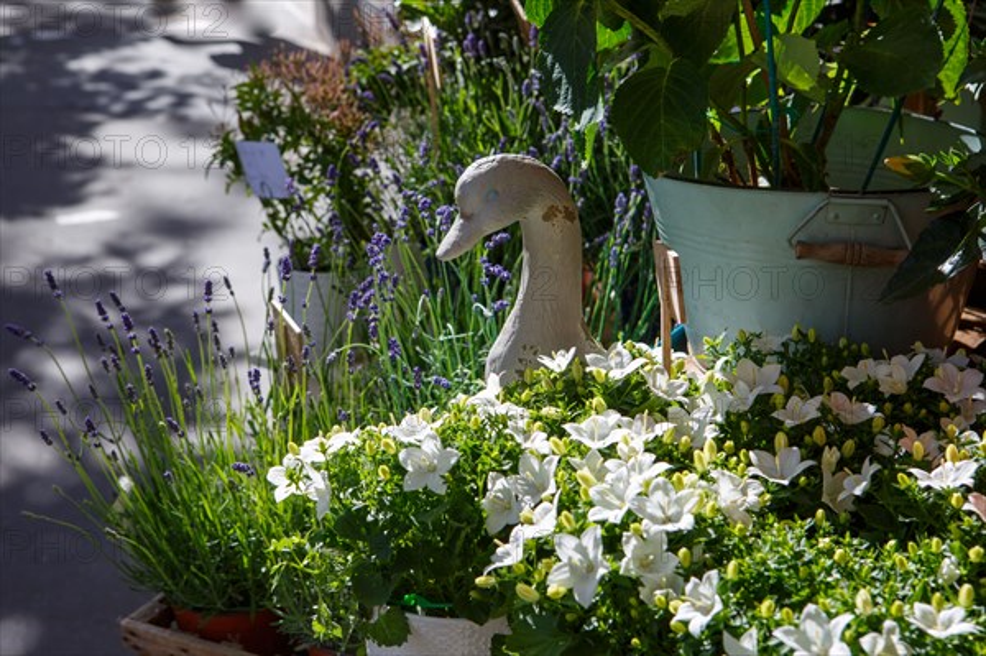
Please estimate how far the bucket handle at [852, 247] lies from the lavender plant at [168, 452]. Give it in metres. 0.700
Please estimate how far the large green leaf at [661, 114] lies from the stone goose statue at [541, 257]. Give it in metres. 0.183
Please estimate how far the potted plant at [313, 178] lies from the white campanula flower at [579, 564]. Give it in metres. 1.436
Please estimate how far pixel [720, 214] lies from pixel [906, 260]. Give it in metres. 0.158
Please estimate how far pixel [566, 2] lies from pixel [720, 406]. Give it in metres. 0.342
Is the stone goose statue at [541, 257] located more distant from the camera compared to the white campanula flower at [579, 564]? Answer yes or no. yes
